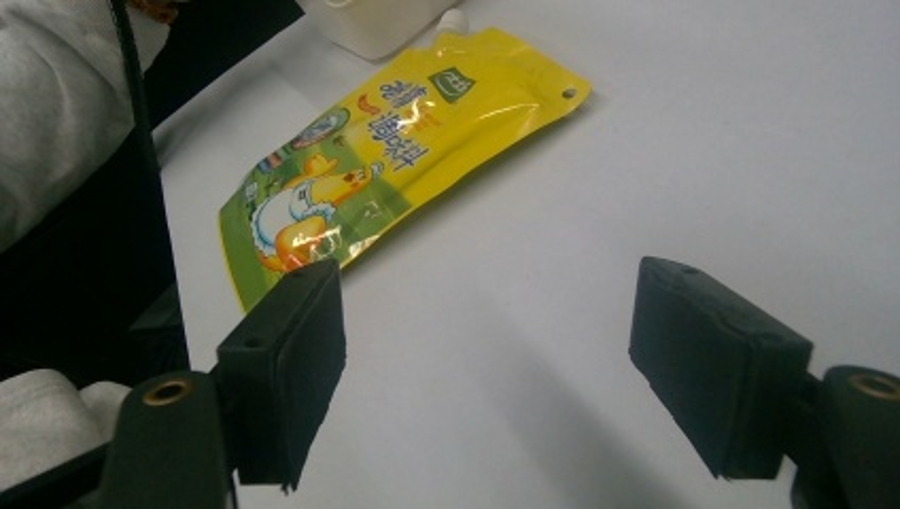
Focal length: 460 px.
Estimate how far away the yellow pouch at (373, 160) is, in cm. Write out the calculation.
Physical size ≈ 20.3 cm
Endpoints: (225, 263), (536, 49)
Size in the image = sqrt((536 - 225)^2 + (263 - 49)^2) = 378 px
Distance = focal length * physical size / size in the image = 460 * 20.3 / 378 = 24.7 cm
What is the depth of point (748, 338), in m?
0.067
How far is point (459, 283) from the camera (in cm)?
19.3
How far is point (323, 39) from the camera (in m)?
0.436
